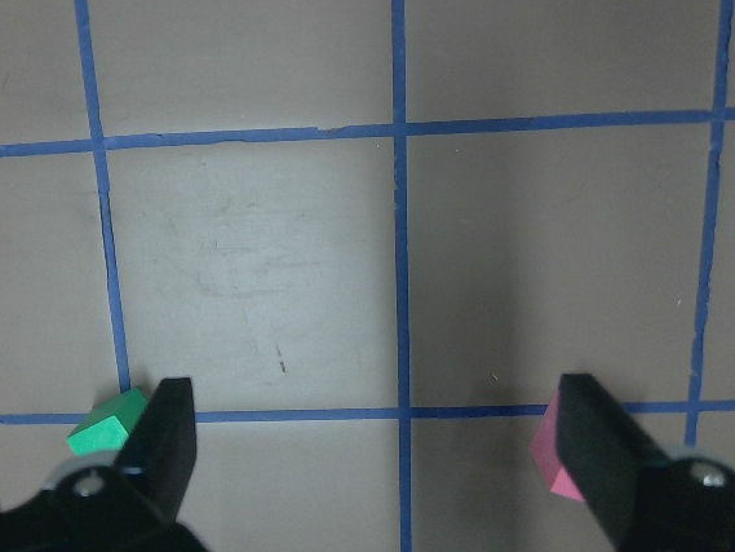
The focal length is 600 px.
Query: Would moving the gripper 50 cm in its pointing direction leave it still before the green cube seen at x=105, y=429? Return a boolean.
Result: false
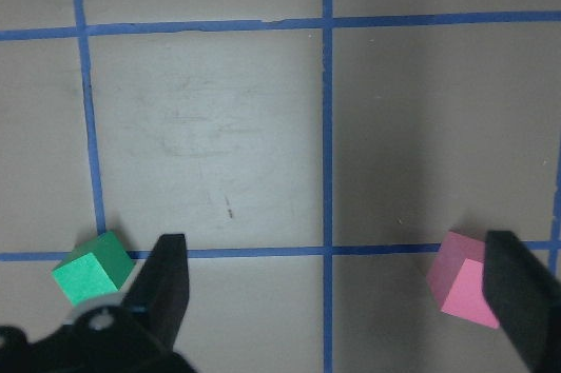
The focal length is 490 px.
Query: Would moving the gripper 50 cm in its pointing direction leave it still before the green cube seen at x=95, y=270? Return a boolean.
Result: false
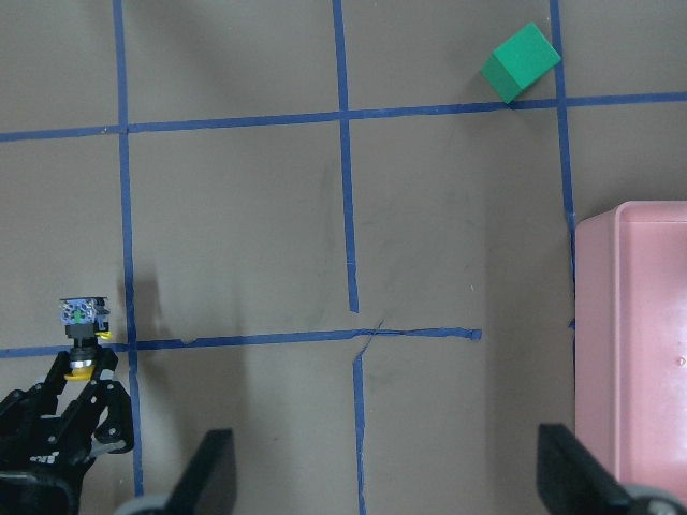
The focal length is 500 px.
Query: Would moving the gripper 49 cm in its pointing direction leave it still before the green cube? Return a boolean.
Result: false
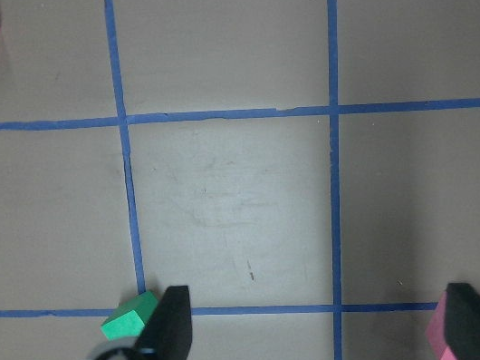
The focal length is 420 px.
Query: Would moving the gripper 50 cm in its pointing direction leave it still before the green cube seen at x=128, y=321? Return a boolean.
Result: false
